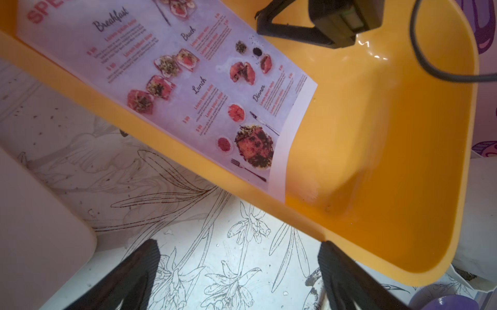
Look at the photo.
> In the photo, is the DIM SUM INN menu at 175,58 right or left of the yellow tray at 378,160?
Left.
> As seen in the frame, should the yellow tray at 378,160 be carried up or down to reach the DIM SUM INN menu at 175,58?
Up.
